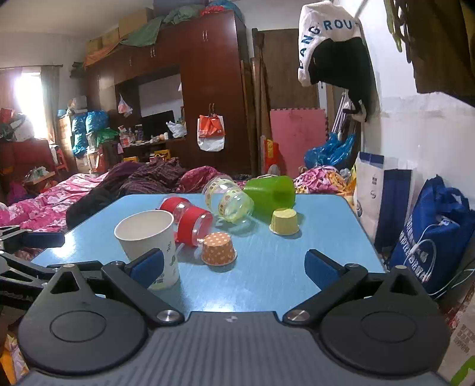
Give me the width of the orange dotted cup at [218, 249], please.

4.1 centimeters

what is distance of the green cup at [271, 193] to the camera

36.6 centimeters

